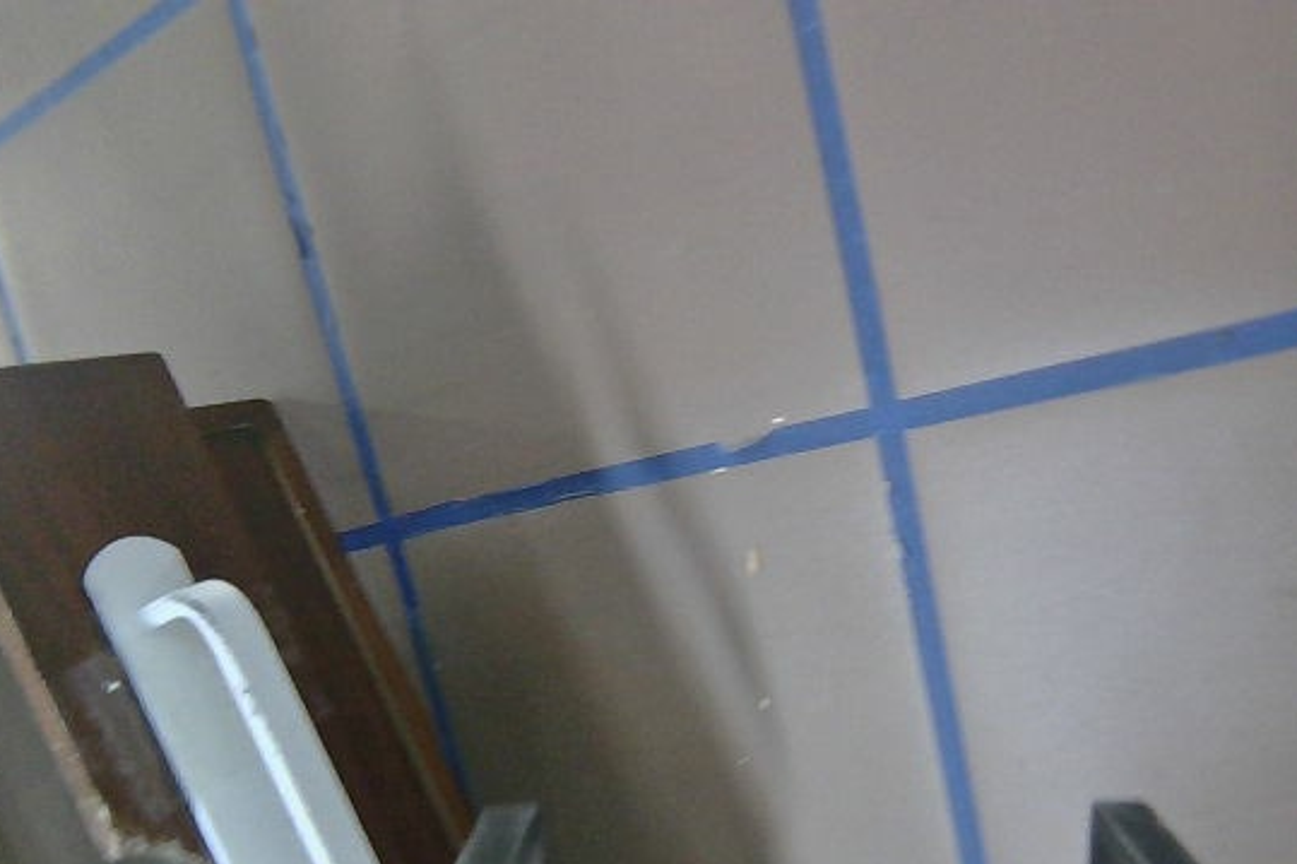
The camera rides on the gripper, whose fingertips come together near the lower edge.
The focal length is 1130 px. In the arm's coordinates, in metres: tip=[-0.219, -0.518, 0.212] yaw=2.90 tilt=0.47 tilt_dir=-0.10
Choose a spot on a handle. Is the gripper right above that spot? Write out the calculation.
Handle: pixel (246, 761)
Going straight down, the gripper lands at: (1092, 536)
Offset right in the picture ≈ -0.198 m
Offset up in the picture ≈ -0.051 m
Picture right, in the arm's axes = (cos(yaw), sin(yaw)) = (cos(2.90), sin(2.90)) = (-0.971, 0.239)
Picture up, in the arm's axes = (-sin(yaw), cos(yaw)) = (-0.239, -0.971)
Move = offset right · picture right + offset up · picture up = -0.198 · (-0.971, 0.239) + (-0.051) · (-0.239, -0.971) = (0.204, 0.002) m
Target = tip + move = (-0.219, -0.518) + (0.204, 0.002) = (-0.015, -0.516) m
Distance to move = √(0.204² + 0.002²) = 0.204 m
Lined up (within 0.02 m)? 0.204 ≥ 0.02, so no
